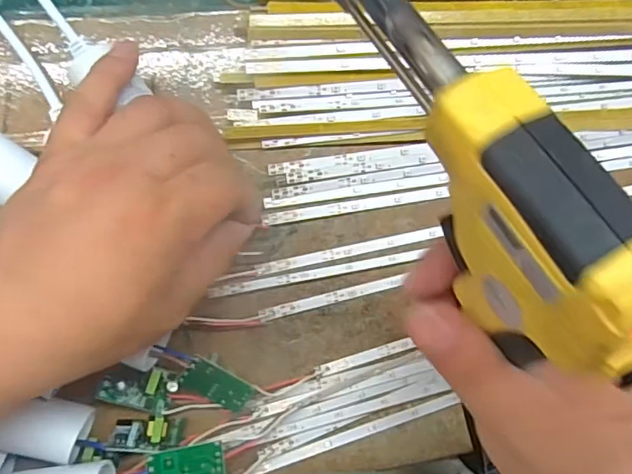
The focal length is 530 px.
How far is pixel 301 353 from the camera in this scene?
0.967ft

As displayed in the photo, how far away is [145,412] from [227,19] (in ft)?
0.684

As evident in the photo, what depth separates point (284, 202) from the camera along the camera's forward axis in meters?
0.289

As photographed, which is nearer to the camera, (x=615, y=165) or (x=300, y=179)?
(x=300, y=179)

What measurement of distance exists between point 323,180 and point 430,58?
0.431 feet

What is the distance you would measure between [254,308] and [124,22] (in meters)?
0.165

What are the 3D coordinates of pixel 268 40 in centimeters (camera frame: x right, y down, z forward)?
(-2.5, -10.3, 27.6)

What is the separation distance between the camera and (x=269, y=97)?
0.280 m

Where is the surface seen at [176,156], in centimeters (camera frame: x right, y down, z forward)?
(-5.7, -3.3, 22.0)

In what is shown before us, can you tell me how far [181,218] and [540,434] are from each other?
156mm

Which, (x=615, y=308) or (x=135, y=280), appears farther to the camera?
(x=135, y=280)

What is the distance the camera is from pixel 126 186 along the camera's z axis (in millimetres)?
200

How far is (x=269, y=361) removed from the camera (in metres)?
0.290

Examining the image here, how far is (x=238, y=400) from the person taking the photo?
275 millimetres

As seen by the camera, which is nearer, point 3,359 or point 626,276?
point 626,276

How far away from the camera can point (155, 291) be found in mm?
206

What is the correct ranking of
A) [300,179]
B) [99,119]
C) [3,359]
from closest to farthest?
[3,359]
[99,119]
[300,179]

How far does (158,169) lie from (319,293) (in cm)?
11.9

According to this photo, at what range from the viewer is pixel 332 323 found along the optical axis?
29.7 cm

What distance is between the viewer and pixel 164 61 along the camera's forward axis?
0.281 metres

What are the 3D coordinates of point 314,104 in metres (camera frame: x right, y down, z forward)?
(-0.001, -0.071, 0.283)

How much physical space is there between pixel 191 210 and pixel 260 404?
0.426 ft

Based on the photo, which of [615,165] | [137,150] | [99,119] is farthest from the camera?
[615,165]
